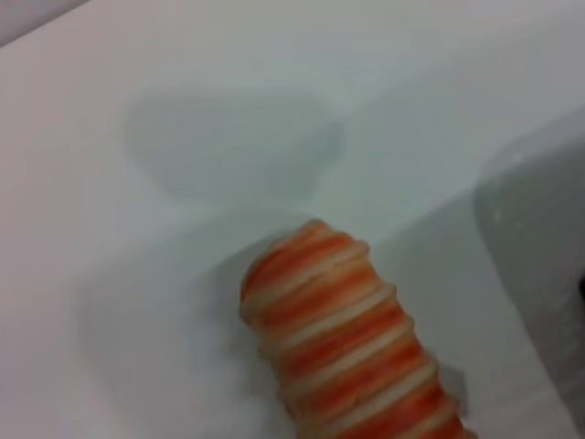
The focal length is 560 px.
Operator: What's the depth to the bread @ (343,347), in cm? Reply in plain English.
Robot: From the lens, the bread @ (343,347) is about 21.0 centimeters away.
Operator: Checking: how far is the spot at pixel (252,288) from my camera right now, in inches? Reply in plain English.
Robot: Measured from the camera, the spot at pixel (252,288) is 9.0 inches away.
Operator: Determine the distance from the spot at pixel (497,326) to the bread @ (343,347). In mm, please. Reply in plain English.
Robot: In the real scene, the spot at pixel (497,326) and the bread @ (343,347) are separated by 89 millimeters, point to point.
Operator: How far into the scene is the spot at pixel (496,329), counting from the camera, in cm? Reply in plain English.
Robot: The spot at pixel (496,329) is at a depth of 25.7 centimeters.
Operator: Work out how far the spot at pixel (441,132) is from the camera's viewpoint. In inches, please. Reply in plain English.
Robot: The spot at pixel (441,132) sits 11.0 inches from the camera.
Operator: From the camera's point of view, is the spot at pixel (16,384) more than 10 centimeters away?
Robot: Yep
